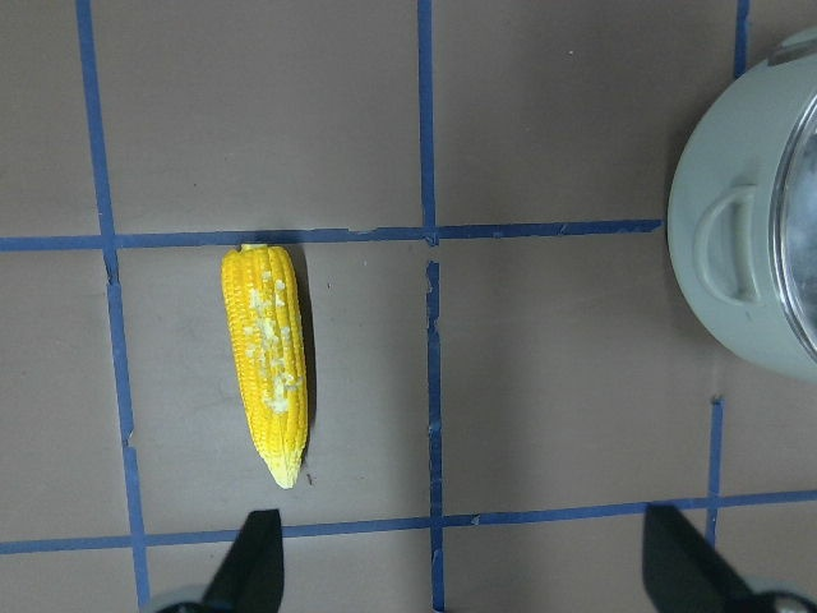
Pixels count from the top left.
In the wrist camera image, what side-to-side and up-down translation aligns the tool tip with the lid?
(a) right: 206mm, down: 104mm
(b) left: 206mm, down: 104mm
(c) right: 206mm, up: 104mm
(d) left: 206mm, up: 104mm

c

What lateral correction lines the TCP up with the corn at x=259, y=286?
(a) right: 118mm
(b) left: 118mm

b

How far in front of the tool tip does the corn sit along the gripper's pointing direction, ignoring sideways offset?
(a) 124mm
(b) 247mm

b

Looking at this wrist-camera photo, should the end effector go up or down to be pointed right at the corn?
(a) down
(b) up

b

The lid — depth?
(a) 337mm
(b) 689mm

a

